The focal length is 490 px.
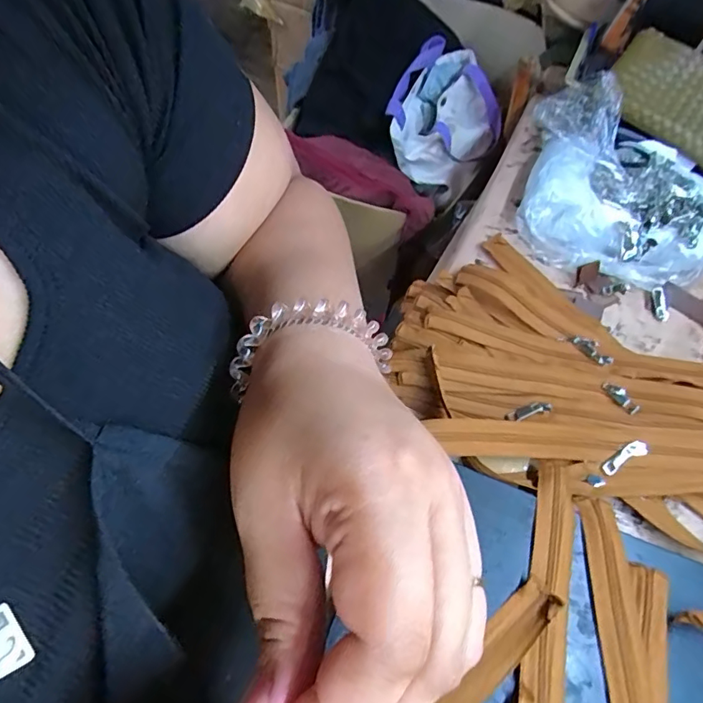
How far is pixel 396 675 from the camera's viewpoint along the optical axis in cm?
11.7

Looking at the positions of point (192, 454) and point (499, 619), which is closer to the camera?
point (192, 454)

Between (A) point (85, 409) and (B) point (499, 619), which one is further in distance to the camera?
(B) point (499, 619)

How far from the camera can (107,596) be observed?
154 mm

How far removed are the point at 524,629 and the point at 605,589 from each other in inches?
2.81

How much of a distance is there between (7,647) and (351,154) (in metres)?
0.723

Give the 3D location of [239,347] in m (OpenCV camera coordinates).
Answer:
(-0.046, -0.002, 0.200)

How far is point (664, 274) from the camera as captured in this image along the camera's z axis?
0.515 meters

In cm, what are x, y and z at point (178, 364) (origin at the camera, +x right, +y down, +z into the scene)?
(-7.0, 0.5, 19.9)

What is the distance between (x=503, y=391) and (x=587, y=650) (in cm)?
20.5

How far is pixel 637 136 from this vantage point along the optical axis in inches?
22.08

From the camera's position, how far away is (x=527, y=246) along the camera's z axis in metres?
0.552

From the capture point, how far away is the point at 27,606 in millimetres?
157

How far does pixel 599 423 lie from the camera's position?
1.398 feet

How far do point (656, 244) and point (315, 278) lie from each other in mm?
435

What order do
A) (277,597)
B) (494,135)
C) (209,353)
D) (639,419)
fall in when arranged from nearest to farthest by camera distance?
1. (277,597)
2. (209,353)
3. (639,419)
4. (494,135)

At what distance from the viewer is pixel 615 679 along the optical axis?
331 mm

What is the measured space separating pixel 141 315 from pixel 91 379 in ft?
0.109

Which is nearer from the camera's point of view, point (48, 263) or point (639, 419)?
point (48, 263)

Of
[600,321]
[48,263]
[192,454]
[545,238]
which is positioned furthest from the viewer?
[545,238]

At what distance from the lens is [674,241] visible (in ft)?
1.659

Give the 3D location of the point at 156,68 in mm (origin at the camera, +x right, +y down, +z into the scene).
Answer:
(-77, -112, 193)

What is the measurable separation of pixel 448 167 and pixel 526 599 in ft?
2.096
